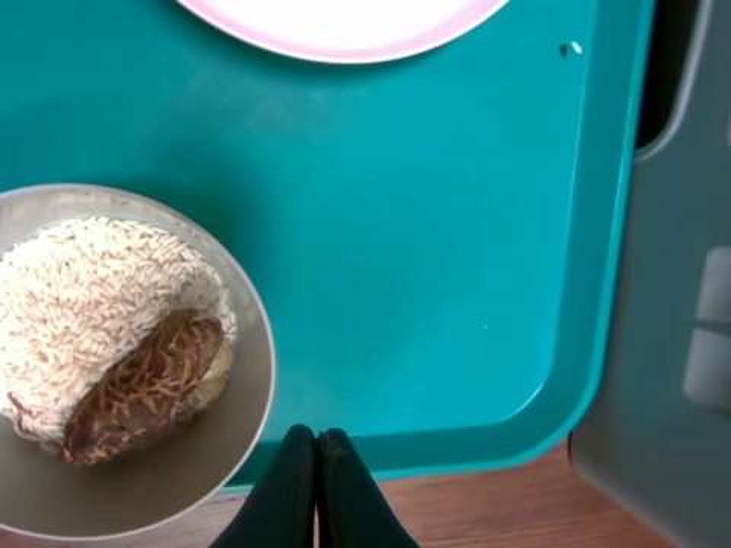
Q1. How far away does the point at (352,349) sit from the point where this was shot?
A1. 0.218 m

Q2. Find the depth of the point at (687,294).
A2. 0.208 m

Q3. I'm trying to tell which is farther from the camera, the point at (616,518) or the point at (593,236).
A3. the point at (616,518)

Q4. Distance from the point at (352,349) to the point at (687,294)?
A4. 0.136 m

